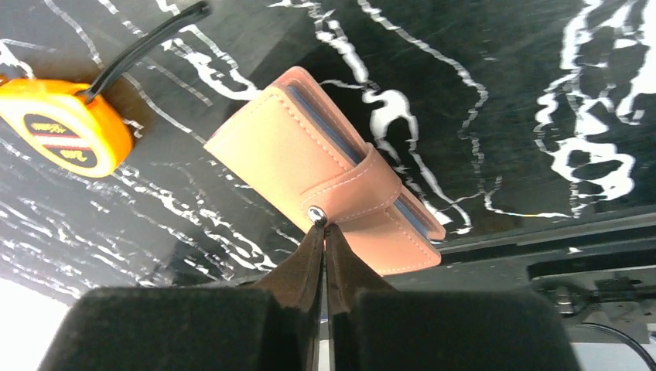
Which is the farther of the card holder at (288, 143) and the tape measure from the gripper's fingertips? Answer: The tape measure
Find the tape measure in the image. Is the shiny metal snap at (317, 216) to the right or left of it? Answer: Right
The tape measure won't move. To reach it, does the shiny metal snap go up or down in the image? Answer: Up
